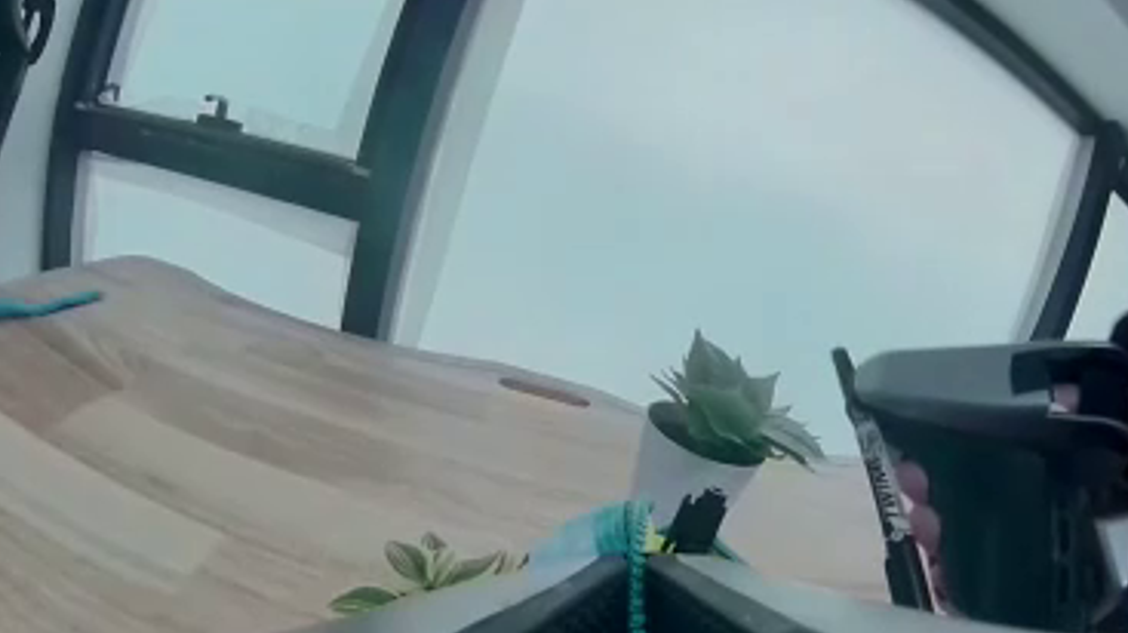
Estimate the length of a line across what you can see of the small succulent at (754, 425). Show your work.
Physical size ≈ 13.7 cm
Edge pixels: (669, 377), (816, 460)
Size in the image = √((816 - 669)² + (460 - 377)²) = 169 px
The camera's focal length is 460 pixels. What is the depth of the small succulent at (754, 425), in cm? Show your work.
Distance from the camera = focal length · physical size / size in the image = 460 · 13.7 / 169 = 37.3 cm
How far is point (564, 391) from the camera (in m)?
0.626
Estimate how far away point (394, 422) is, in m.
0.412
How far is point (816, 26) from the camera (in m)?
0.846
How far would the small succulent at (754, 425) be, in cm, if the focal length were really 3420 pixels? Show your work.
Distance from the camera = focal length · physical size / size in the image = 3420 · 13.7 / 169 = 277.2 cm
